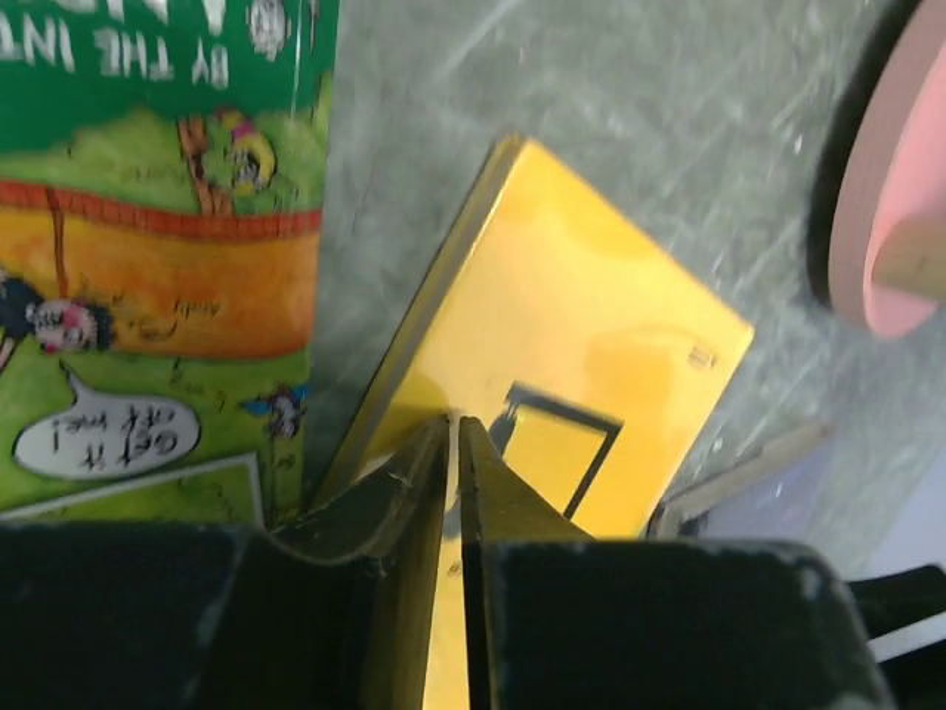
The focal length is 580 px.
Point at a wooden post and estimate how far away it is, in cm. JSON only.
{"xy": [911, 259], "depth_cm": 23.0}
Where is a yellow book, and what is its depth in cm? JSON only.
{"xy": [553, 326], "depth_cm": 16.3}
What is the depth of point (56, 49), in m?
0.072
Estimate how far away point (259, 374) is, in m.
0.103
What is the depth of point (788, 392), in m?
0.315
